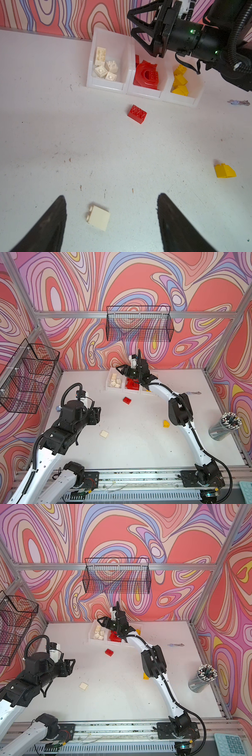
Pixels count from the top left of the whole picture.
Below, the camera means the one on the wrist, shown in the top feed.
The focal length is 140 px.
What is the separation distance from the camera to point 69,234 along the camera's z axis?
0.872 feet

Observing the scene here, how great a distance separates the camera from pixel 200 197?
39.3 centimetres

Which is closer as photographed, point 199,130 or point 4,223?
point 4,223

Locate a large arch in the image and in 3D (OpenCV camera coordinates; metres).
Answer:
(143,76), at (0.051, -0.147, 0.454)

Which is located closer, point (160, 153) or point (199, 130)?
point (160, 153)

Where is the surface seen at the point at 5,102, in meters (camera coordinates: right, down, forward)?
(-0.304, -0.056, 0.321)

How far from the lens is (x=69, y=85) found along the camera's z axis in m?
0.403

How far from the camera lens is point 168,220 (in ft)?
0.258

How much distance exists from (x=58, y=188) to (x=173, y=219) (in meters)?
0.285

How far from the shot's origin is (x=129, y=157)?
372mm

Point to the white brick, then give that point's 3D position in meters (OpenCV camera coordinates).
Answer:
(99, 218), at (-0.055, 0.174, 0.282)

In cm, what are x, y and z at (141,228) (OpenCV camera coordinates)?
(3.2, 20.8, 31.5)

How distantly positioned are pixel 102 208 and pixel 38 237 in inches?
10.67

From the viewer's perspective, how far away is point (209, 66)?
1.003 feet

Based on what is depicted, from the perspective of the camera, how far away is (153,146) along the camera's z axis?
41.1 cm

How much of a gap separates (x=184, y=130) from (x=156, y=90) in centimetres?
15.1

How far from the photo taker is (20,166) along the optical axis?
11.03 inches

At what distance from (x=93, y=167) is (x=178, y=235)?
0.288 metres

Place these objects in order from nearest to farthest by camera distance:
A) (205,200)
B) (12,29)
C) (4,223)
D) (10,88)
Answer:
(4,223)
(10,88)
(205,200)
(12,29)
